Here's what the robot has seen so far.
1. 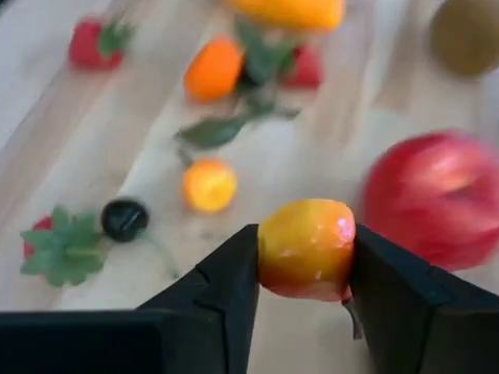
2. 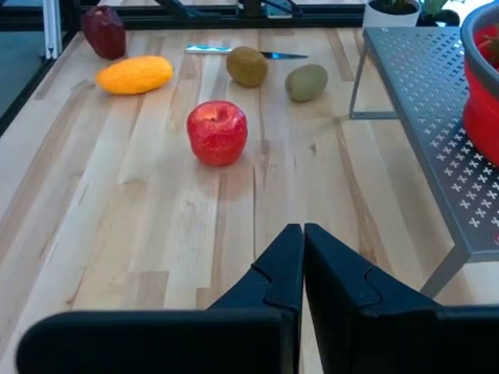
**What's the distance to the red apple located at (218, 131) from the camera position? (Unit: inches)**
~16 in

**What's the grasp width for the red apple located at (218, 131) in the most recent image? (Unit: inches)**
~3 in

